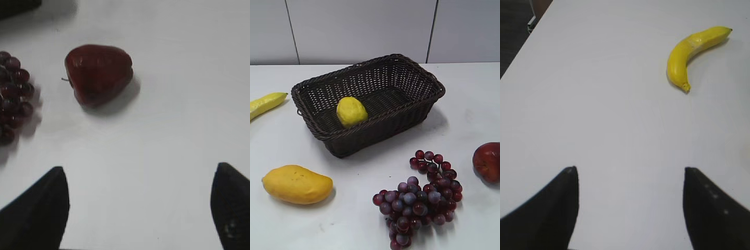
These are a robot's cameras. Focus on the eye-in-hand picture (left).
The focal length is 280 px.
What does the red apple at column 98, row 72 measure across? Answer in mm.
78 mm
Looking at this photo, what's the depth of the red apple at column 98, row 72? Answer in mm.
321 mm
